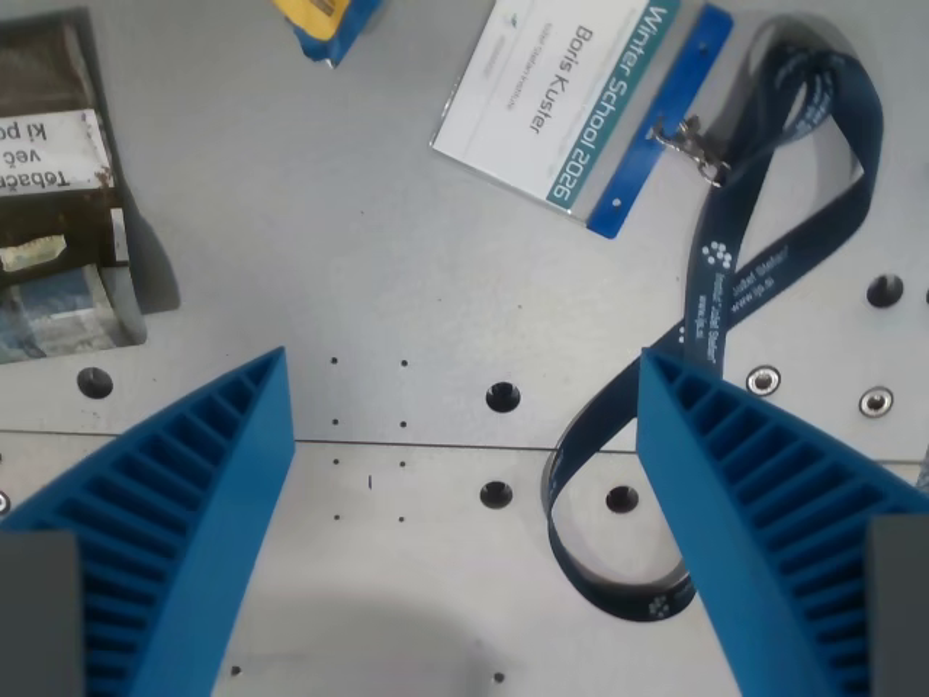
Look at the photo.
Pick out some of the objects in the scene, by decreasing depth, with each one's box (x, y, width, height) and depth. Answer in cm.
- brown tobacco pouch: [0, 13, 145, 350]; 40.5 cm
- dark blue lanyard: [544, 45, 339, 576]; 37.3 cm

